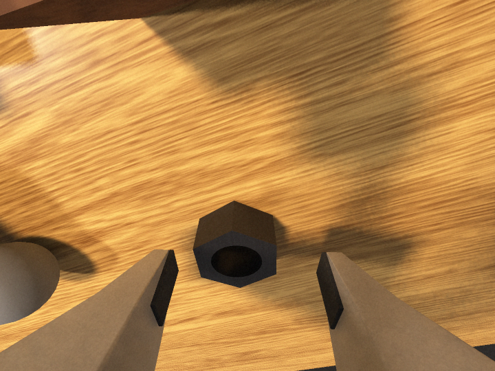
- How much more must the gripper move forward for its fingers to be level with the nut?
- 0.5 cm
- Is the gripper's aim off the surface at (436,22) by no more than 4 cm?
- no
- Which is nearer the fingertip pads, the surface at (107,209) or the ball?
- the surface at (107,209)
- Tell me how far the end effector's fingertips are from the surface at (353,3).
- 10.1 cm
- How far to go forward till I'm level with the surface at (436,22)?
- 2.6 cm
